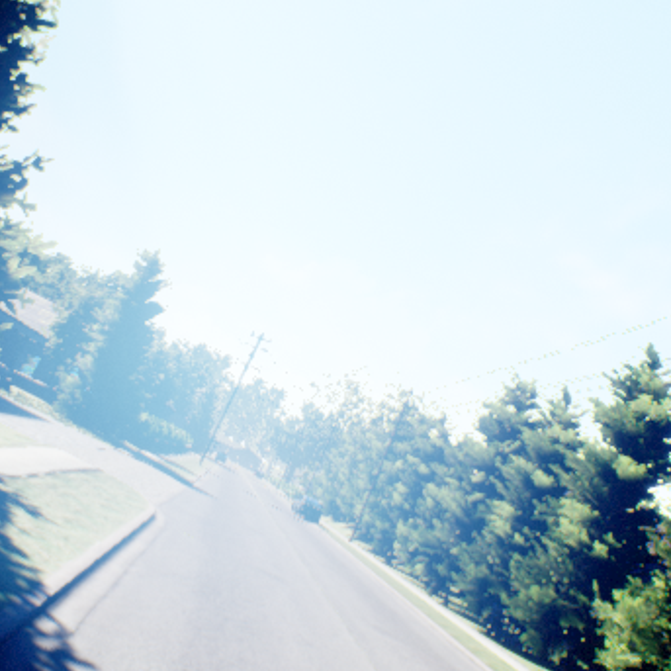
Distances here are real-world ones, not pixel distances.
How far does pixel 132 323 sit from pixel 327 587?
20.6 m

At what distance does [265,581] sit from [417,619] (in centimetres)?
906

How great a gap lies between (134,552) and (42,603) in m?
4.31

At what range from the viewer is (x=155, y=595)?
791 cm

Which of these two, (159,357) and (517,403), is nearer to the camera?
(517,403)

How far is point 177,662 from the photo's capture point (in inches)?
239

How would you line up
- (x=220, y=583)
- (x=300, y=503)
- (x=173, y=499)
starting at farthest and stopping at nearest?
(x=300, y=503) > (x=173, y=499) > (x=220, y=583)

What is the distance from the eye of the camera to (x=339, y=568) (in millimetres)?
23705

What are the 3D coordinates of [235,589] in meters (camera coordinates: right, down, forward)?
(-1.75, 4.25, 10.69)

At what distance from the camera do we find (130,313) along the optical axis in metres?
32.2

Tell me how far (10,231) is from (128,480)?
8.91 metres

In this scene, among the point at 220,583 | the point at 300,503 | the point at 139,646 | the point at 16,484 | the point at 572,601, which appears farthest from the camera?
the point at 300,503

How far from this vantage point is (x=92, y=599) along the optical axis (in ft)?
21.5

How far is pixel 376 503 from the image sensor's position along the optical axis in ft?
160

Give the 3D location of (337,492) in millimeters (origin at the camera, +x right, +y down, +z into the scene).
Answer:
(-301, 16093, 66735)

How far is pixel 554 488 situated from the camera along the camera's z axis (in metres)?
27.9

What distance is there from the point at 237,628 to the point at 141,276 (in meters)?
28.4

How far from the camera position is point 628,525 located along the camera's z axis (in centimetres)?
2308

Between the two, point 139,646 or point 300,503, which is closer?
point 139,646

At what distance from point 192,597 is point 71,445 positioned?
1276 cm

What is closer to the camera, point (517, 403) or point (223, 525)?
point (223, 525)

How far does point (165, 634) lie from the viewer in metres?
6.66

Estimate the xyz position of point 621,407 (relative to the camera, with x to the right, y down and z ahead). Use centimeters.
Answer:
(982, 245, 2362)
